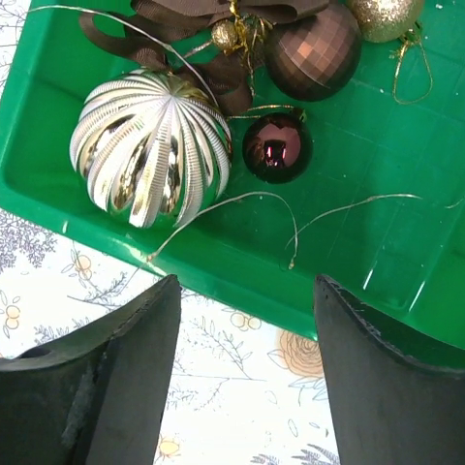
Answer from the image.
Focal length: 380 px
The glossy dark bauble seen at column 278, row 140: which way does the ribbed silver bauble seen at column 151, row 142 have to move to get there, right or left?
right
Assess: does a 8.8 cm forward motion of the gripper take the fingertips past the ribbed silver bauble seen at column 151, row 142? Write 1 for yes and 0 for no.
1
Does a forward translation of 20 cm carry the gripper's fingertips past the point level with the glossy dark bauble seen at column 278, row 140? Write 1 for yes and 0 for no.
1
